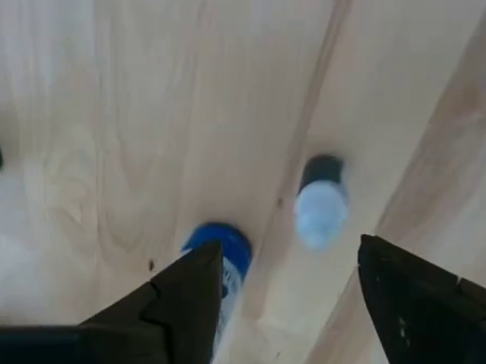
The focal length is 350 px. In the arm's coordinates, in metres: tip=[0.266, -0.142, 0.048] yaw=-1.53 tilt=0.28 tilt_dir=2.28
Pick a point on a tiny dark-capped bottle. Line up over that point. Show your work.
Tiny dark-capped bottle: at (319, 200)
Where the gripper would land: (301, 185)
Offset right in the image ≈ 0.008 m
Offset up in the image ≈ -0.003 m
Image right, in the arm's axes = (cos(yaw), sin(yaw)) = (cos(-1.53), sin(-1.53)) = (0.041, -0.999)
Image up, in the arm's axes = (-sin(yaw), cos(yaw)) = (0.999, 0.041)
Move = offset right × image right + offset up × image up = 0.008 × (0.041, -0.999) + (-0.003) × (0.999, 0.041) = (-0.003, -0.008) m
Target = tip + move = (0.266, -0.142) + (-0.003, -0.008) = (0.263, -0.150) m
Length of the move = √((-0.003)² + (-0.008)²) = 0.009 m
Already lined up (within 0.02 m)? 0.009 < 0.02, so yes
